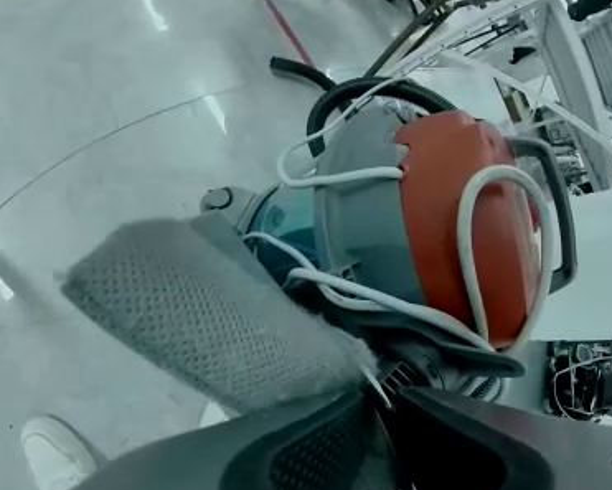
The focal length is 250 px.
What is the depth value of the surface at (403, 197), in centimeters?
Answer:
14.3 cm.
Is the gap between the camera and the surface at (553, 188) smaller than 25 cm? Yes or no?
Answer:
Yes.
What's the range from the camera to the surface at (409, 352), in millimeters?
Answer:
119 mm.
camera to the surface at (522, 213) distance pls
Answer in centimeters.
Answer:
10.6 cm.
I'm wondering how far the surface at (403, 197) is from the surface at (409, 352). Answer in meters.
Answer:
0.092 m.
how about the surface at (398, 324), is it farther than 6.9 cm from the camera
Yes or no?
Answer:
Yes.
